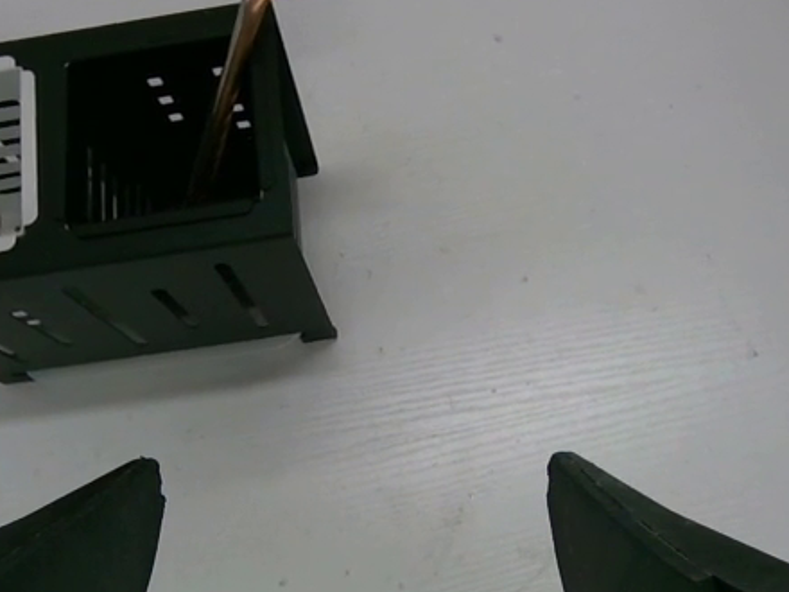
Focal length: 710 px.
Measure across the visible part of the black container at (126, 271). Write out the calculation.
True size ≈ 15.1 cm
Edges: (37, 38), (82, 363)
Size in the image = sqrt((82 - 37)^2 + (363 - 38)^2) = 328 px
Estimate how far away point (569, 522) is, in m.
0.132
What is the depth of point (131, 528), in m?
0.131
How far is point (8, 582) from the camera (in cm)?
8.8
